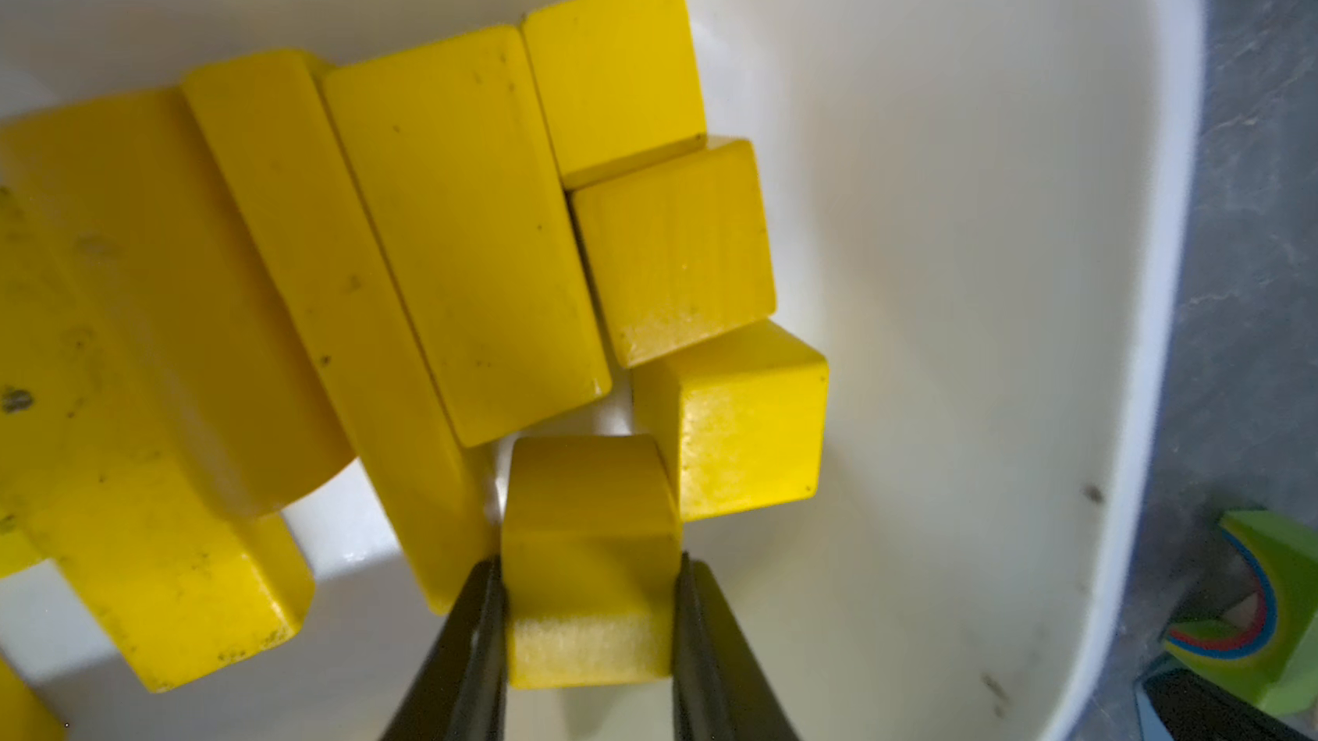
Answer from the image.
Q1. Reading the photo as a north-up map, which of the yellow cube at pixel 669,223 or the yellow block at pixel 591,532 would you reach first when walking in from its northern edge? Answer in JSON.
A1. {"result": "the yellow cube"}

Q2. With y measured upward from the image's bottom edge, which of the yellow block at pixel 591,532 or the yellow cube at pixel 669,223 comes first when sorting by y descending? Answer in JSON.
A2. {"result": "the yellow cube"}

